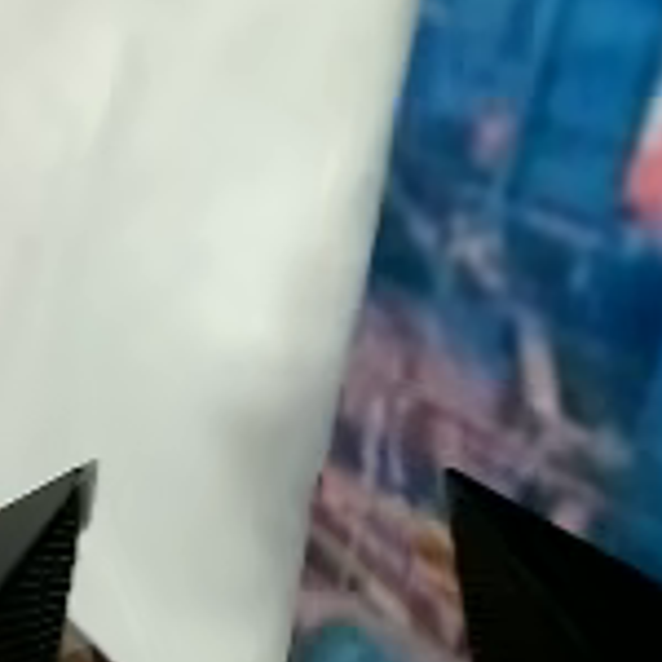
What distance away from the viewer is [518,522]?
0.171m

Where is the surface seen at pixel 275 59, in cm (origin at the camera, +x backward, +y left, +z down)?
(-23.1, 1.3, -6.1)

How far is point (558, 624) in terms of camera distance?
0.145 m

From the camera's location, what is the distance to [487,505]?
179mm

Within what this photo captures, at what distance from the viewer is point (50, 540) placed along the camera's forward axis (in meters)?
0.168

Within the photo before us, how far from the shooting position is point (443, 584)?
23.3cm

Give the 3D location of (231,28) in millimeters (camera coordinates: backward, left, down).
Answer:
(-237, 23, -71)

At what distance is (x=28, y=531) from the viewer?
0.159 metres

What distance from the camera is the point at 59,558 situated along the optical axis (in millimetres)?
175

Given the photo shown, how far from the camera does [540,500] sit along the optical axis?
209 millimetres

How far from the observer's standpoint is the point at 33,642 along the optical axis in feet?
0.538

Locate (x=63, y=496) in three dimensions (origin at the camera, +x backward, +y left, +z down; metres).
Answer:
(-0.176, 0.047, 0.029)
